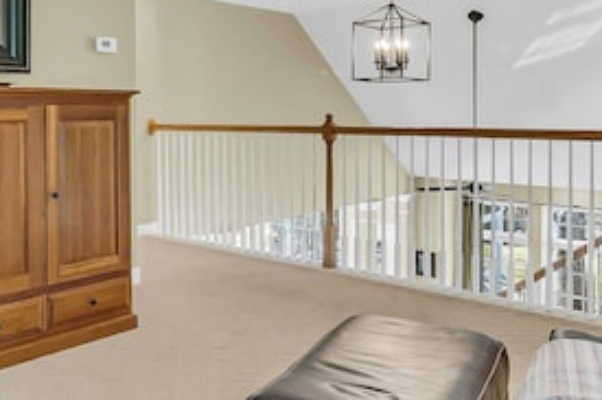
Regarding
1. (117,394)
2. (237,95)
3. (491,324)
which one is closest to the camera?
(117,394)

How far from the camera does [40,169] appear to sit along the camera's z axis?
9.99 ft

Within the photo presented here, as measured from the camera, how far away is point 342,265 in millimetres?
5294

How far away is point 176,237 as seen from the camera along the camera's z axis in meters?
5.95

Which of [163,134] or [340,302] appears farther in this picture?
[163,134]

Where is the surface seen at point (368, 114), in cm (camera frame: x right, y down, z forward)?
(88, -118, 964)

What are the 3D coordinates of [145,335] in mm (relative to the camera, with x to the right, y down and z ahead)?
(-792, 676, 3528)

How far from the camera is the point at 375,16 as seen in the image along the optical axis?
24.7 feet

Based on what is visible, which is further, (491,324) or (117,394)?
(491,324)

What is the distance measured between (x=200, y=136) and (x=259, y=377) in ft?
10.1

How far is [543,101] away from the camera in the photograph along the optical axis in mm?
8077

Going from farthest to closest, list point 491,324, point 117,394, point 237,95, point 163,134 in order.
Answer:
point 237,95, point 163,134, point 491,324, point 117,394

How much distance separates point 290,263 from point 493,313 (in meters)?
1.57

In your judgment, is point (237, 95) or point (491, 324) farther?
point (237, 95)

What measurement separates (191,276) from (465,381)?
120 inches

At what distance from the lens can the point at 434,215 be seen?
34.5 feet

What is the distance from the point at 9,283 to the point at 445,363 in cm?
192

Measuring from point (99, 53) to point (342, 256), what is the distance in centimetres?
239

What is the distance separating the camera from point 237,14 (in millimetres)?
7403

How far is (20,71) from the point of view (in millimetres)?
3479

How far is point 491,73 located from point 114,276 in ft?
18.7

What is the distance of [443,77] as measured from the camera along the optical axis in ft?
27.3

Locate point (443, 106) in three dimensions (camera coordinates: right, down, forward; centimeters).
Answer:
(170, -118, 881)
